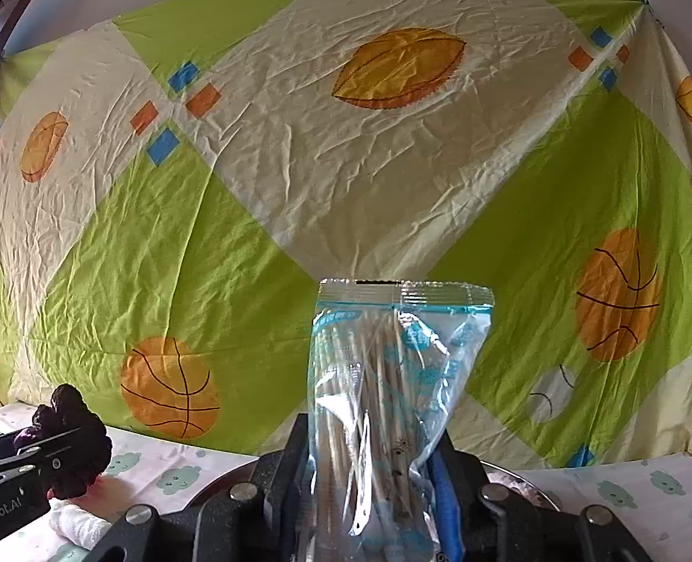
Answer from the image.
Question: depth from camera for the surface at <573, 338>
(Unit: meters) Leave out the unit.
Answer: 0.344

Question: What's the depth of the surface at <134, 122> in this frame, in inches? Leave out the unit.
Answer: 14.9

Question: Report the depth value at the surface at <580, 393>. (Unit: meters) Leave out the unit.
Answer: 0.340

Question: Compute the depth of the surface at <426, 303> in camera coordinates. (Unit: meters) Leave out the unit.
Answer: 0.126

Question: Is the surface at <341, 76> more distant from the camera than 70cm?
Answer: no

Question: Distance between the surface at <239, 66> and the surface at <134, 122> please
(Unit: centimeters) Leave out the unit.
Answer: 15.5

